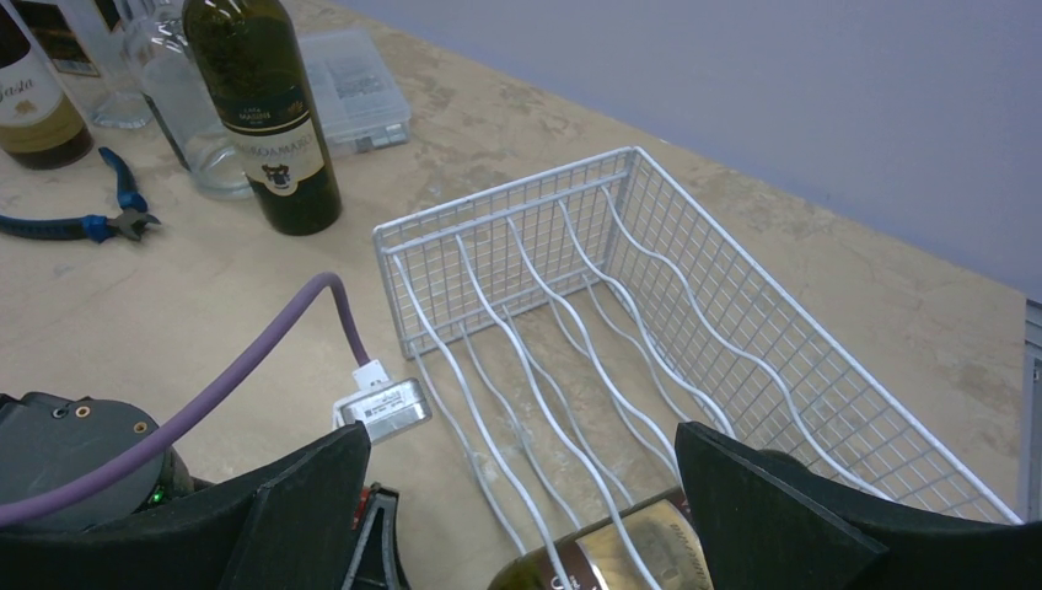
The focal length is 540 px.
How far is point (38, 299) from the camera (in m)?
0.451
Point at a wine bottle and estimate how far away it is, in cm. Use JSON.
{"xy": [240, 36], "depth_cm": 36.9}
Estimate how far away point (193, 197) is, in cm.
53.7
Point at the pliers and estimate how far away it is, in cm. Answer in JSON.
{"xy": [96, 228], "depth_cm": 48.1}
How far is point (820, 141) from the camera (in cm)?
56.3
